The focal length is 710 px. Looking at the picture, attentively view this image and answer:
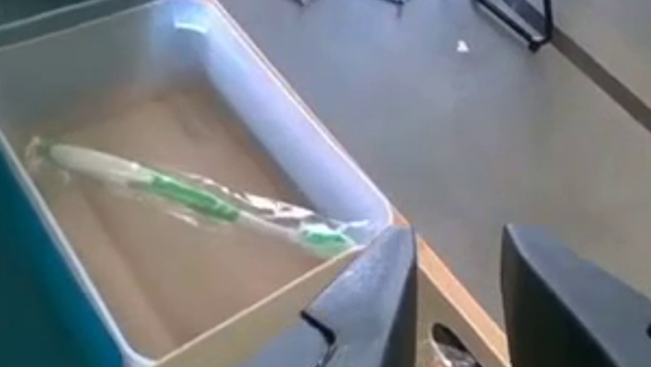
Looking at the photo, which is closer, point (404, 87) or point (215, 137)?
point (215, 137)

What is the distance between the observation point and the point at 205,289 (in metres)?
0.357

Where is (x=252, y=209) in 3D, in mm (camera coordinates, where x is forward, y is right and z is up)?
(364, -35, -12)

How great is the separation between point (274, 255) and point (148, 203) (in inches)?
2.84

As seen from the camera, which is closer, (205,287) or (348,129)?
(205,287)

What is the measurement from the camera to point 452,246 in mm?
1455

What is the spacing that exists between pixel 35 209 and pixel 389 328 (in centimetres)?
25.9

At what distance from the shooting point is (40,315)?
0.343 meters

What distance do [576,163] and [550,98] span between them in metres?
0.213

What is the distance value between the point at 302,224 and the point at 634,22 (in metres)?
1.978

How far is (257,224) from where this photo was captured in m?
0.363

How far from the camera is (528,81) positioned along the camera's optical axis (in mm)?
1787

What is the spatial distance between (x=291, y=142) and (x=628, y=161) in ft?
4.915

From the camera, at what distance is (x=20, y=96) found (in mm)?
368

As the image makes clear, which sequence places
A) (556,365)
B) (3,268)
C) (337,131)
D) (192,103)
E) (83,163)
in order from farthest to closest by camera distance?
(337,131), (192,103), (83,163), (3,268), (556,365)

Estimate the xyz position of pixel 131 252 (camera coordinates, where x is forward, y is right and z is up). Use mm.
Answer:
(366, -95, -34)

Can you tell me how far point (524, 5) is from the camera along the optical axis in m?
1.945

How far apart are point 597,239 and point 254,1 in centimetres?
103.6

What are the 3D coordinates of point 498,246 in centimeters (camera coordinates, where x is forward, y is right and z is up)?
(146.9, 36.6, -13.1)

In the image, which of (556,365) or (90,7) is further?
(90,7)

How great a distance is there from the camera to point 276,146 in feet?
1.278

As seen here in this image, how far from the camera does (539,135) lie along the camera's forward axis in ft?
5.486

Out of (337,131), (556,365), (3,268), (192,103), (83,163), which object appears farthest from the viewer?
(337,131)
